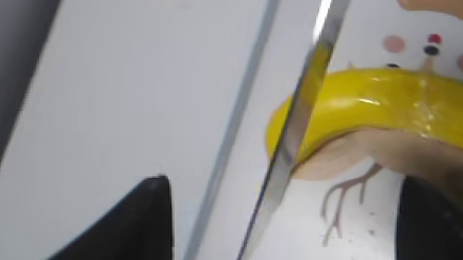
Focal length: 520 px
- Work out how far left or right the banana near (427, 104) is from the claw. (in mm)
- 84 millimeters to the right
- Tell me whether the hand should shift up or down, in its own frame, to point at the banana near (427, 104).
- down
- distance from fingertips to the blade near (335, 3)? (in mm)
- 240 millimeters
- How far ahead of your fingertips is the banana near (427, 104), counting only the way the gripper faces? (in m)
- 0.173 meters
